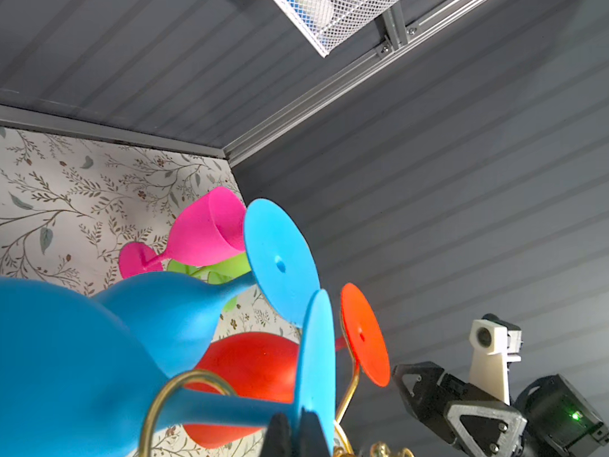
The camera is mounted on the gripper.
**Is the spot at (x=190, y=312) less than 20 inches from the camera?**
Yep

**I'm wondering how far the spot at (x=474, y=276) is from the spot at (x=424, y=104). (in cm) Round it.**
approx 35 centimetres

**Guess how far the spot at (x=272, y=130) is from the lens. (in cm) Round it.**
89 centimetres.

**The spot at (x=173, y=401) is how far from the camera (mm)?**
I'd say 123 millimetres.

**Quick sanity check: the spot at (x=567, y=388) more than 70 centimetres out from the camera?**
Nope

